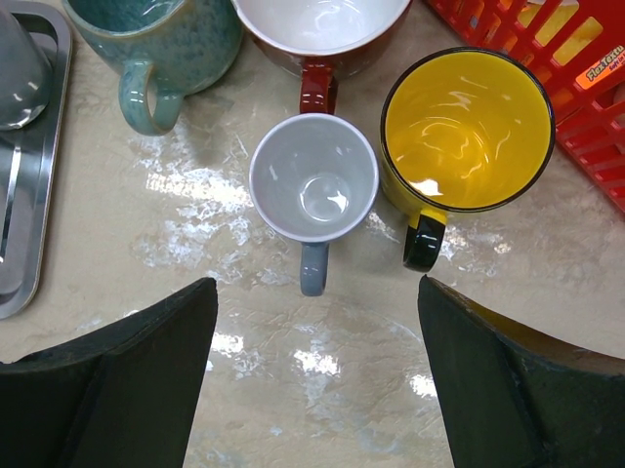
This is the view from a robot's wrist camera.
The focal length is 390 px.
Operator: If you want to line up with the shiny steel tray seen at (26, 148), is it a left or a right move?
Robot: Left
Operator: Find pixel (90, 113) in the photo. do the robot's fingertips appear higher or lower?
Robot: Lower
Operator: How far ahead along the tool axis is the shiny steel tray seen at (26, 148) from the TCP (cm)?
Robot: About 17.7cm
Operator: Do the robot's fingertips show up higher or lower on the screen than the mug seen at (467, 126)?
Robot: Lower
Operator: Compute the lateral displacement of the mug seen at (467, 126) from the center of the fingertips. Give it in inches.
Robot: Right 4.0in
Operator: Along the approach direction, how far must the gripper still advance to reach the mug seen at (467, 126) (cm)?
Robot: About 14.4cm
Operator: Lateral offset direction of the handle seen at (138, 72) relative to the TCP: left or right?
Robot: Left
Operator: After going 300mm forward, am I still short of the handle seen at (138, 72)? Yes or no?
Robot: No
